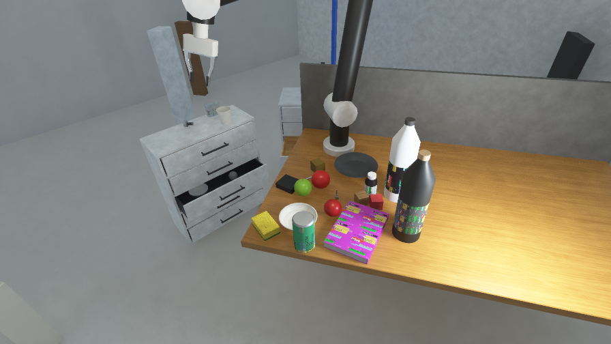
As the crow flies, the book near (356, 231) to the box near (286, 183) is 0.340 metres.
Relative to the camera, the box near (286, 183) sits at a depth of 1.191 metres.
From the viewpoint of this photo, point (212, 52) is 1.009 metres away.
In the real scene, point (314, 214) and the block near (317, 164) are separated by 0.255 metres, point to point.
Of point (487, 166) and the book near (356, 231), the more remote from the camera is point (487, 166).
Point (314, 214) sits 1.062 metres from the camera.
